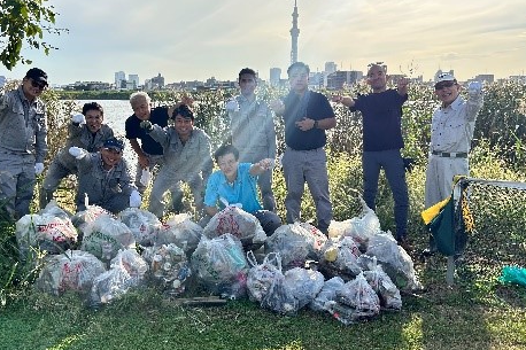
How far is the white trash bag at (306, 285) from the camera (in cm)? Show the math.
Opposite edges: (286, 270), (310, 303)
Actual size ≈ 29.4 cm
Size in the image = √((310 − 286)² + (303 − 270)²) = 41 px
Focal length ≈ 580 px
Depth = focal length × actual size ÷ size in the image = 580 × 29.4 ÷ 41 = 415.9 cm
